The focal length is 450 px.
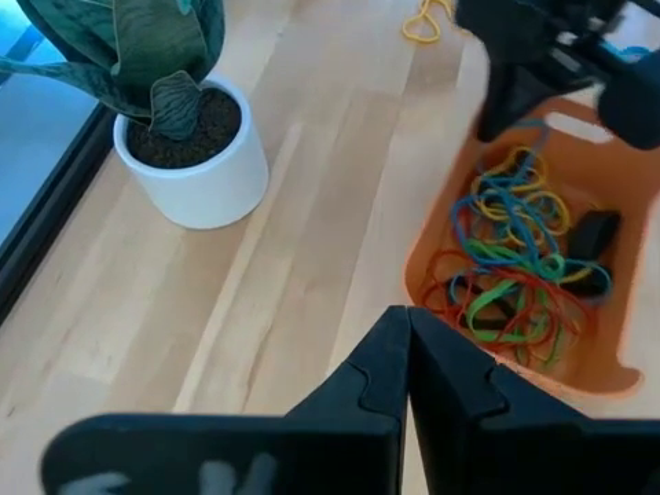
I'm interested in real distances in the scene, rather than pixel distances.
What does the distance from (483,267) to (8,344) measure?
0.349 meters

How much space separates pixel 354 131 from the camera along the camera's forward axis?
16.07 inches

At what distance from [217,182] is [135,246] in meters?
0.099

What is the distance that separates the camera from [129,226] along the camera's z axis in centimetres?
37.7

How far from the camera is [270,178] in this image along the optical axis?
39.0 cm

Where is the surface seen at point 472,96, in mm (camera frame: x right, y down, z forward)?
(136, -144, 417)

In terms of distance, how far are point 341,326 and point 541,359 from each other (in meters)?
0.142

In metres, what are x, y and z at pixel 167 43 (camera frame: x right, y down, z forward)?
(-0.084, -0.106, 0.238)

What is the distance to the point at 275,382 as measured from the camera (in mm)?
309

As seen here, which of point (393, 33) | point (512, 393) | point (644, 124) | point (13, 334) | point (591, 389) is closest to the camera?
point (512, 393)

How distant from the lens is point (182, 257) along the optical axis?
36.0 cm

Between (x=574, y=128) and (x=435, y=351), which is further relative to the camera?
(x=574, y=128)

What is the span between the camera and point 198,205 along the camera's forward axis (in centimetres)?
34.1

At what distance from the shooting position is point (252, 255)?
1.171 ft

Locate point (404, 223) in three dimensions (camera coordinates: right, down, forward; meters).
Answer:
(0.061, -0.019, 0.359)

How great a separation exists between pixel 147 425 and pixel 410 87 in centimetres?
43.7

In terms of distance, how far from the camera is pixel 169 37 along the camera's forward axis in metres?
0.237

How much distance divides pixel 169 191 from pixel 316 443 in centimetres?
31.6

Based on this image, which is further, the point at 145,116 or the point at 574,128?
the point at 574,128

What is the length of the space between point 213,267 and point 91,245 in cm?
10.4

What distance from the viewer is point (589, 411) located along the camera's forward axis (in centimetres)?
28.2

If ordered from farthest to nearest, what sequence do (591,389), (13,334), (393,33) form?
(393,33), (13,334), (591,389)
